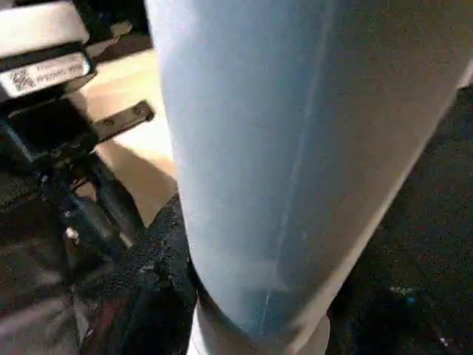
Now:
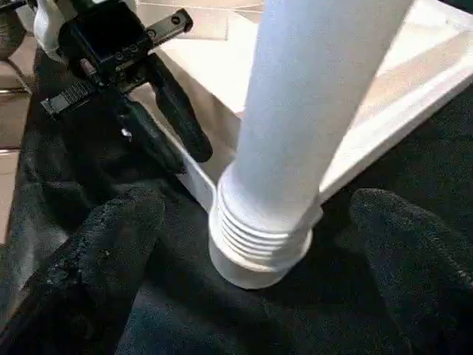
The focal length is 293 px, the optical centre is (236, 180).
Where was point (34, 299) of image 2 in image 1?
on the gripper
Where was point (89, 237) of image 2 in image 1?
on the gripper
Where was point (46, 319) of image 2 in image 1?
on the gripper
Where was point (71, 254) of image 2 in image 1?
on the gripper
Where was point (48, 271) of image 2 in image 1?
on the gripper
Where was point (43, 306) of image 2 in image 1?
on the gripper
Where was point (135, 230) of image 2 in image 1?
on the gripper
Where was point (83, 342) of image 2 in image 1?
on the gripper
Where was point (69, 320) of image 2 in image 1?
on the gripper
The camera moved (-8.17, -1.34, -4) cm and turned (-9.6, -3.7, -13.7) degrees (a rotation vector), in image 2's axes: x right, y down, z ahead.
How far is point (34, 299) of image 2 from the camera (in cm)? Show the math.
Match in image 1: it moves with the camera, so can't triangulate
Depth by eye ≈ 5.5 cm
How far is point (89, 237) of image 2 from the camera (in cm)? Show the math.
Match in image 1: it moves with the camera, so can't triangulate
Depth by eye ≈ 6.9 cm
